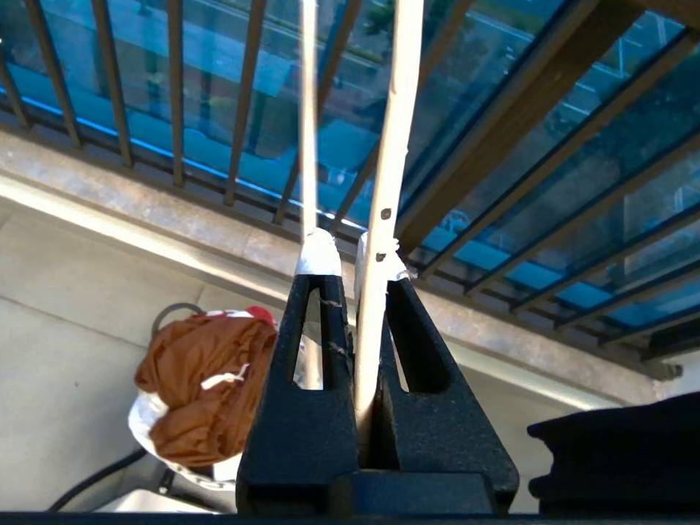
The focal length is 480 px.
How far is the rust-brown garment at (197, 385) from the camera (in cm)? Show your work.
True size ≈ 28.6 cm
Edge pixels: (176, 462), (217, 316)
Size in pixels = √((217 - 176)² + (462 - 316)²) = 152 px
Distance = focal length × true size / size in pixels = 480 × 28.6 / 152 = 90.3 cm
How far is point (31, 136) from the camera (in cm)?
112.0
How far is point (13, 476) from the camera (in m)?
1.118
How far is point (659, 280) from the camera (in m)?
0.988
